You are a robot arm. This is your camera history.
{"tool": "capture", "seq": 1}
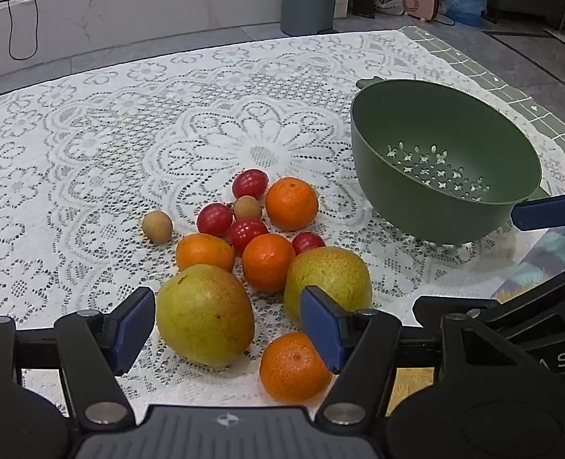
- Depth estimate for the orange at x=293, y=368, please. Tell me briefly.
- 24.0 cm, roughly.
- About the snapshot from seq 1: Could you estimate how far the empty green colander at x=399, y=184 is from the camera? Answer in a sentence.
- The camera is 30.6 cm from the empty green colander at x=399, y=184.
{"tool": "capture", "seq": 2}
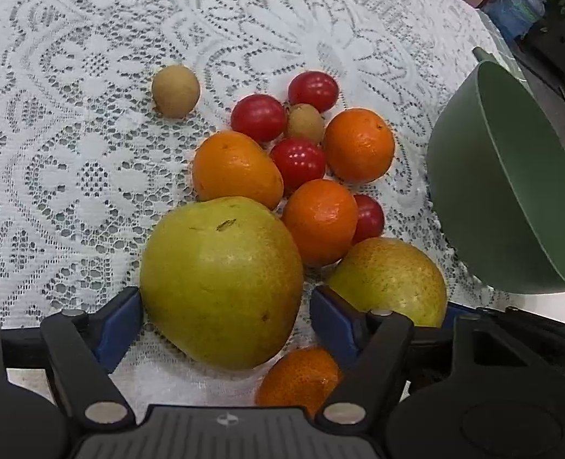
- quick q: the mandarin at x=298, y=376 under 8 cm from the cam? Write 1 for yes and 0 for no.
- 0
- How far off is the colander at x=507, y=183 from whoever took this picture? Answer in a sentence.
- It's roughly 21.4 cm from the lens.
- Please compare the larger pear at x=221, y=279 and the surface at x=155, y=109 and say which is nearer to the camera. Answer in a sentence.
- That's the larger pear at x=221, y=279.
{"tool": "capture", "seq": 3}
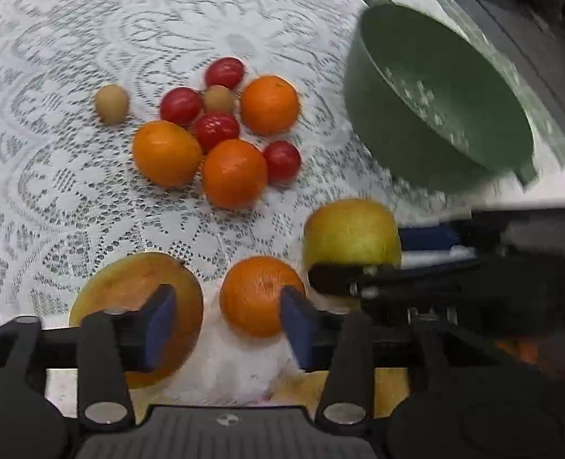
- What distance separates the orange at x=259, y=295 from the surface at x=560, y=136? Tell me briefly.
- Roughly 62.5 cm in a straight line.
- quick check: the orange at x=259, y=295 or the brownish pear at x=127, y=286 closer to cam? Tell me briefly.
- The brownish pear, by the look of it.
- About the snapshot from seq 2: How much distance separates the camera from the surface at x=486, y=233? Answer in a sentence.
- It's about 24.1 cm away.
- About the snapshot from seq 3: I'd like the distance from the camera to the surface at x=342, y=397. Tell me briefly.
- About 7.0 cm.
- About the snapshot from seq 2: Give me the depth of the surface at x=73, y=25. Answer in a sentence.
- The camera is 19.3 cm from the surface at x=73, y=25.
